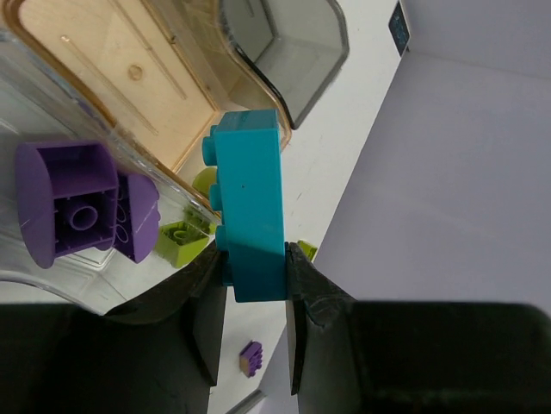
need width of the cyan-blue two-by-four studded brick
1.0 inches.
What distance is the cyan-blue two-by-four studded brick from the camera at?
4.0 inches.
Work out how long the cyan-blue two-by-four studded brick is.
2.7 inches.
